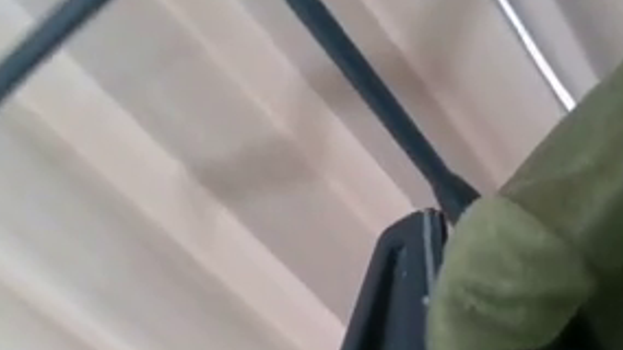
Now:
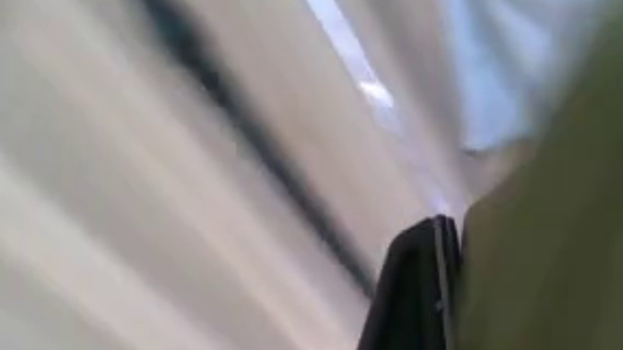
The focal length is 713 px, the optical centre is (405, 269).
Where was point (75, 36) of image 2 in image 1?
[371, 182]
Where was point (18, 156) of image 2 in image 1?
[318, 280]
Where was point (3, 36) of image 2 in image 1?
[315, 185]
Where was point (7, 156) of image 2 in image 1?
[309, 280]
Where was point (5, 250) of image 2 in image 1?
out of view
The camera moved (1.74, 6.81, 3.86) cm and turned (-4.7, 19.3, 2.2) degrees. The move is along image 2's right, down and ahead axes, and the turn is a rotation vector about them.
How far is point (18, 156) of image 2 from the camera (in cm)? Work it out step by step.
Match in image 1: (318, 280)
Lens distortion: small
Without the rotation = (318, 280) rotated by (4.7, -19.3, -2.2) degrees = (52, 228)
Disparity in y = 228 - 156 = 72 px
Pixels from centre = 228 - 269 = -41 px
Depth = (focal length * move down - pixels from centre * move ahead) / disparity = (713 * 6.81 - (-41) * 3.86) / 72 = (4855.53 - (-158.26)) / 72 = 5013.79 / 72 = 69.6 cm
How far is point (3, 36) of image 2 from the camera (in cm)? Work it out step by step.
Match in image 1: (315, 185)
Lens distortion: small
Without the rotation = (315, 185) rotated by (4.7, -19.3, -2.2) degrees = (41, 121)
Disparity in y = 121 - 36 = 85 px
Pixels from centre = 121 - 269 = -148 px
Depth = (focal length * move down - pixels from centre * move ahead) / disparity = (713 * 6.81 - (-148) * 3.86) / 85 = (4855.53 - (-571.28)) / 85 = 5426.81 / 85 = 63.8 cm
